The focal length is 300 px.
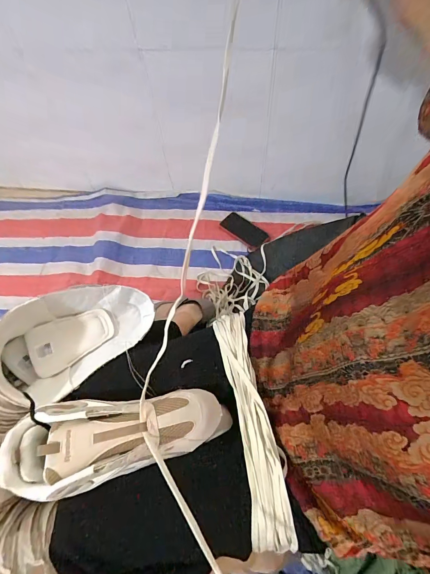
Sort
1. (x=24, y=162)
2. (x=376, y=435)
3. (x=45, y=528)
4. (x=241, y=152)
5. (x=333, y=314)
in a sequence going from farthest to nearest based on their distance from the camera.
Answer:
(x=24, y=162) > (x=241, y=152) > (x=45, y=528) > (x=333, y=314) > (x=376, y=435)

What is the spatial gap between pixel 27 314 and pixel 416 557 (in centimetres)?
55.6

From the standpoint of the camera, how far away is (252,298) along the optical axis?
783 millimetres

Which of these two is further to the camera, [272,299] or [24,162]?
[24,162]

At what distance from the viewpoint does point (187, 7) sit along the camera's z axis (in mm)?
490

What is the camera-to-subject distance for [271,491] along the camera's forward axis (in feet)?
1.15

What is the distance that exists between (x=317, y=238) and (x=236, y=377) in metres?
0.52

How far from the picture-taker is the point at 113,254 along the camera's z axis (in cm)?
91.6

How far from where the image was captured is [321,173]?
2.968 feet

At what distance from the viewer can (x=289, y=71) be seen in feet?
2.00

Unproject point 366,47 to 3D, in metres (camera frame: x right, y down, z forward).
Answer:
(0.301, -0.474, 0.587)

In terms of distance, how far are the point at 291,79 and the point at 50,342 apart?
2.311ft

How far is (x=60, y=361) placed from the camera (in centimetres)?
48.6

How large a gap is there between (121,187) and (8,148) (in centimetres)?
37.9

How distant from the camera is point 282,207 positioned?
0.95 meters

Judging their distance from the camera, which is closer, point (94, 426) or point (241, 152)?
point (94, 426)

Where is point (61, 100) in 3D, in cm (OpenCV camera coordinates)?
(-41.2, -50.0, 79.5)

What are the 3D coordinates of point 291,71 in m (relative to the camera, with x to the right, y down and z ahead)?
(0.158, -0.444, 0.609)

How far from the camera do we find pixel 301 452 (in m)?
0.35

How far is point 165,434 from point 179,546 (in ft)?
0.49

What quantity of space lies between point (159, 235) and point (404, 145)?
71.8 cm

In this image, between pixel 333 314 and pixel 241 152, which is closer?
pixel 333 314

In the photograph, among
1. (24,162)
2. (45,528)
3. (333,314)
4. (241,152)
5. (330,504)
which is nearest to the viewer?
(333,314)
